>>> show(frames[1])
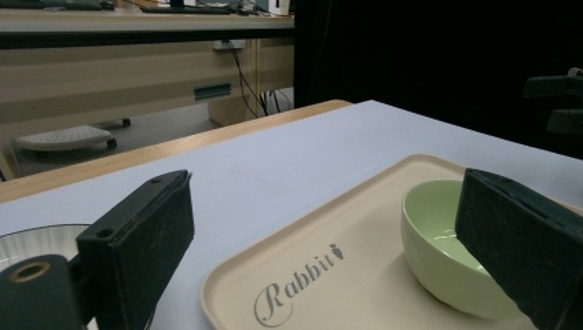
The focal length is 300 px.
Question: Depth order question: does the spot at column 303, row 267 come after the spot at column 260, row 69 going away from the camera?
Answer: No

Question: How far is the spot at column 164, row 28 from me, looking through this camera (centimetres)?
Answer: 101.8 centimeters

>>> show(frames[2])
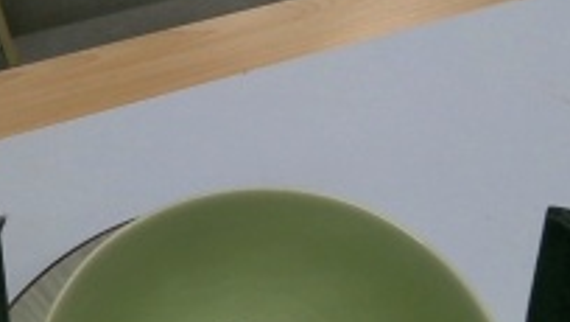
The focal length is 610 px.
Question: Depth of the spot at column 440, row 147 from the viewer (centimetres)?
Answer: 32.1 centimeters

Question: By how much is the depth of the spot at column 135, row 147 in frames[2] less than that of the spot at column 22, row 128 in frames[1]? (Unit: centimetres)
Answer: 75.6 centimeters

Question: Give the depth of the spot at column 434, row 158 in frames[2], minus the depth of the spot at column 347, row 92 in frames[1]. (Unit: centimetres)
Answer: -98.2 centimeters

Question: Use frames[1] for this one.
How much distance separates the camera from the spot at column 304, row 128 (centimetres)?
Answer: 54.3 centimeters

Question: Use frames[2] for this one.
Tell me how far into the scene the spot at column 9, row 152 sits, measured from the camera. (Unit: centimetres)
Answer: 30.3 centimeters

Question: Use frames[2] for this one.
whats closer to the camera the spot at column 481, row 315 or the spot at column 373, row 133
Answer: The spot at column 481, row 315

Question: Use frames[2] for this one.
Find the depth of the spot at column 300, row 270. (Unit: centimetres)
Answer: 20.4 centimeters

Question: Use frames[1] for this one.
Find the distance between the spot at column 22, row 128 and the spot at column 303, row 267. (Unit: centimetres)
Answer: 128.9 centimeters

